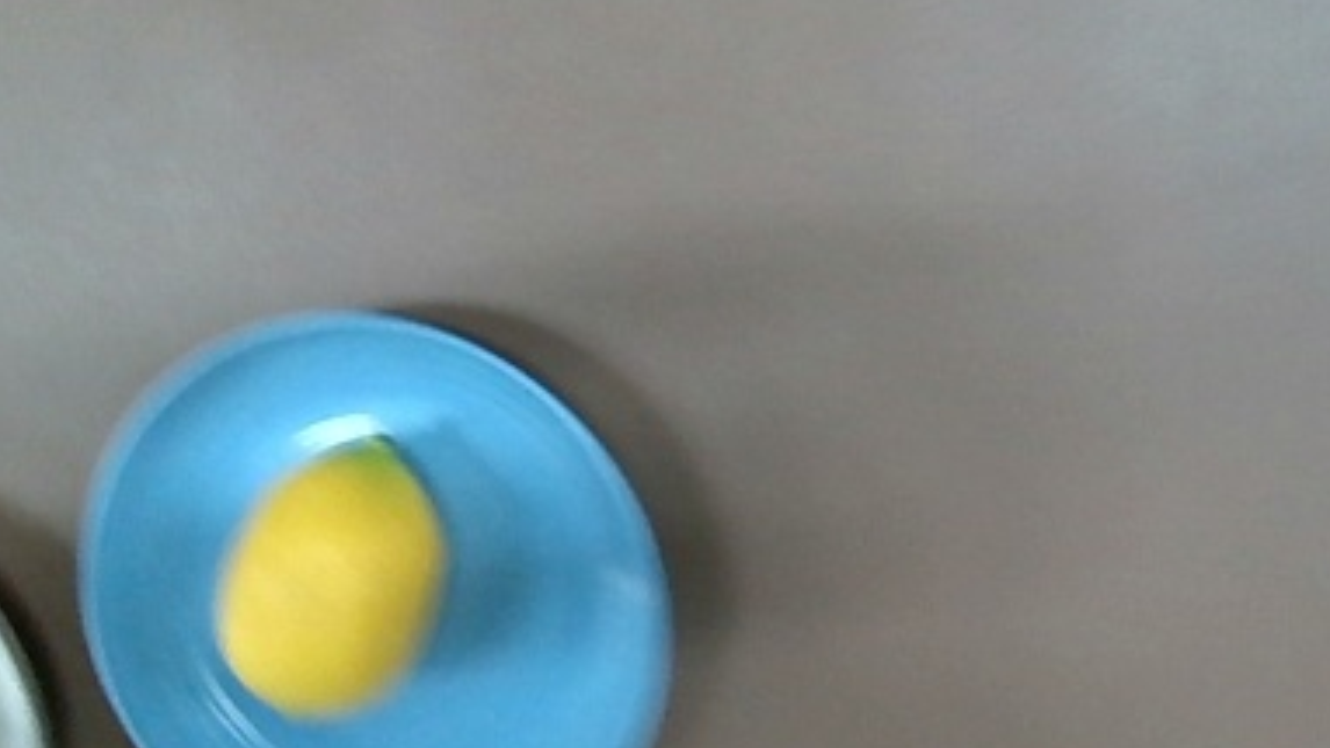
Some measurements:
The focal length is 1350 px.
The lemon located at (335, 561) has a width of 74 millimetres.
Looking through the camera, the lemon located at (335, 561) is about 414 millimetres away.
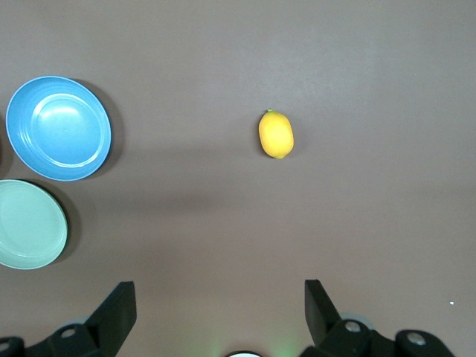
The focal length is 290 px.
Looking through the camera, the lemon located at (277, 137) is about 510 millimetres away.
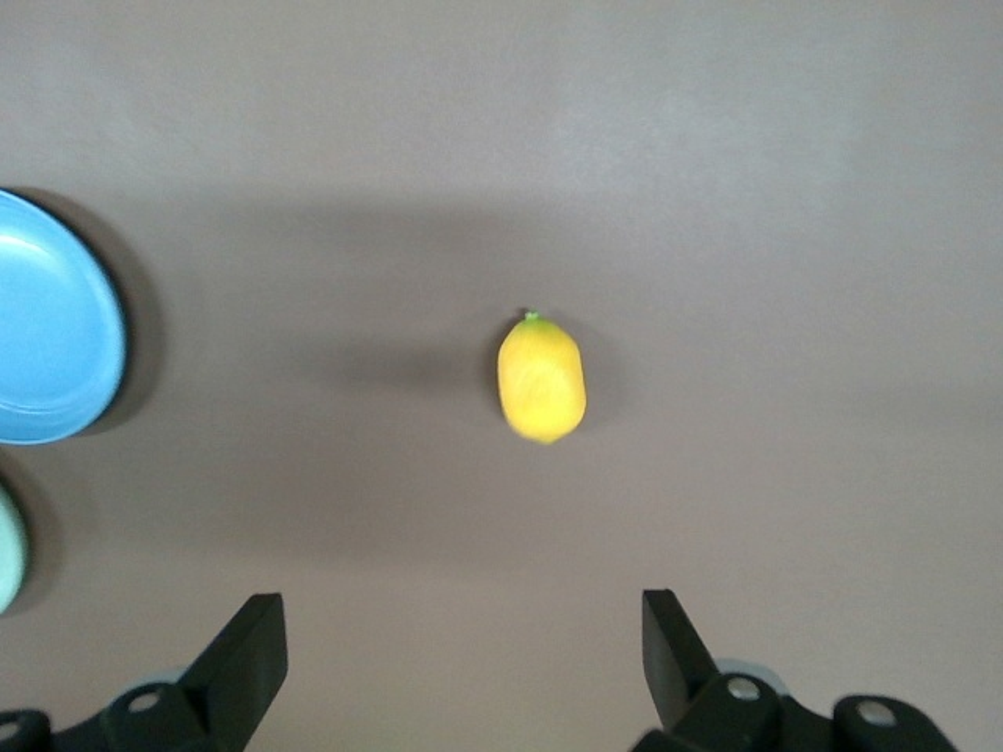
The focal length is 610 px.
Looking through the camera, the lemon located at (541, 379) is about 402 millimetres away.
